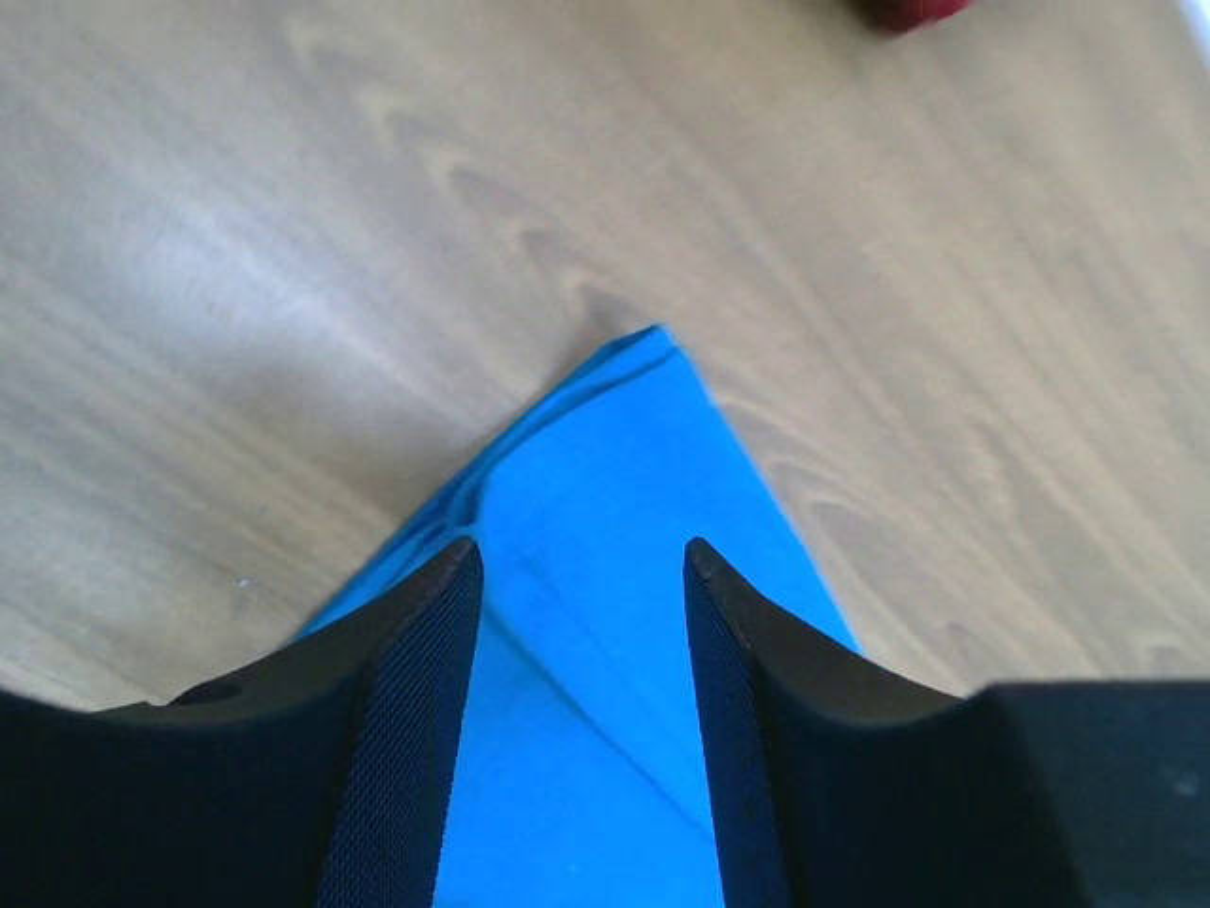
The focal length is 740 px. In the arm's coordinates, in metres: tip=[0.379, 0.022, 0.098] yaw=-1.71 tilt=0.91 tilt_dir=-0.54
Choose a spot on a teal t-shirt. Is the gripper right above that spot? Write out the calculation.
Teal t-shirt: pixel (634, 568)
Spot straight below the gripper: (473, 513)
Offset right in the image ≈ 0.054 m
Offset up in the image ≈ -0.021 m
Image right, in the arm's axes = (cos(yaw), sin(yaw)) = (cos(-1.71), sin(-1.71)) = (-0.139, -0.990)
Image up, in the arm's axes = (-sin(yaw), cos(yaw)) = (0.990, -0.139)
Move = offset right · image right + offset up · image up = 0.054 · (-0.139, -0.990) + (-0.021) · (0.990, -0.139) = (-0.028, -0.051) m
New position = tip + move = (0.379, 0.022) + (-0.028, -0.051) = (0.351, -0.029) m
Distance to move = √((-0.028)² + (-0.051)²) = 0.058 m
Lined up (within 0.02 m)? 0.058 ≥ 0.02, so no
